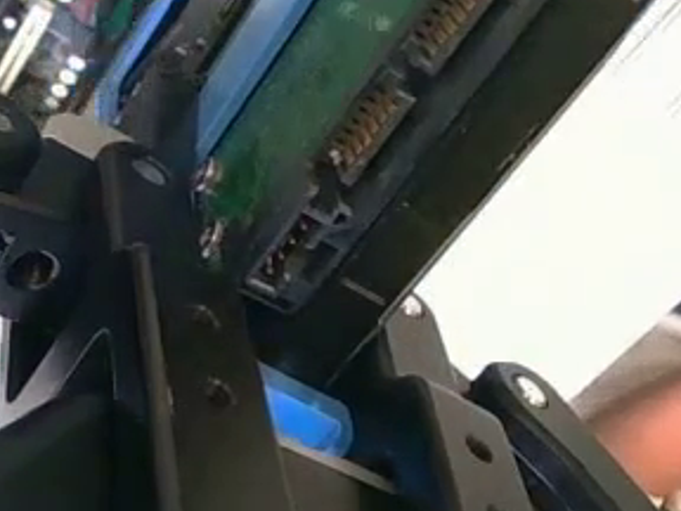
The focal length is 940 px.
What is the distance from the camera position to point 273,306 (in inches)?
4.65

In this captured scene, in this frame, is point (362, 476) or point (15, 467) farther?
point (362, 476)

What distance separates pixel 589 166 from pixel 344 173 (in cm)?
47.3

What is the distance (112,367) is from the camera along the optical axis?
89mm

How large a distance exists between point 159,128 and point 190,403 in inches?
2.75

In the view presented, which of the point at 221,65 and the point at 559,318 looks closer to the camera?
the point at 221,65

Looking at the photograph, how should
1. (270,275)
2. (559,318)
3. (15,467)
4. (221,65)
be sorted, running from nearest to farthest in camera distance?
(15,467) < (270,275) < (221,65) < (559,318)

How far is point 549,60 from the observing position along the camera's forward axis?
0.343 ft

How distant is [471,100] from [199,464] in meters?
0.052

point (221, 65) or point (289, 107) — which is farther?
point (221, 65)

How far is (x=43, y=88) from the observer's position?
47.3 centimetres

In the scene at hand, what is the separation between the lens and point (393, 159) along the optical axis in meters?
0.111

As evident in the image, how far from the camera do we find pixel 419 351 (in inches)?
4.87

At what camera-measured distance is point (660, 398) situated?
875mm

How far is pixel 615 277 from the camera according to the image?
2.003 ft

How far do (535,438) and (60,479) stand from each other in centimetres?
6.3

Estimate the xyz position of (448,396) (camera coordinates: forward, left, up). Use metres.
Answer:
(0.109, -0.012, -0.016)

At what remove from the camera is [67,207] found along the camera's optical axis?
10.9 centimetres

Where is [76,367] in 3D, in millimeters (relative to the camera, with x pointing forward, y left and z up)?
(95, 27, -12)

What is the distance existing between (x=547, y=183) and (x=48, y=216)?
0.486 meters

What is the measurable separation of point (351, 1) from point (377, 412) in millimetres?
51

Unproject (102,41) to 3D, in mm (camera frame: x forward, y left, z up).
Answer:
(456, 119, 108)

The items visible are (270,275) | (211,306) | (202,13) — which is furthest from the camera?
(202,13)
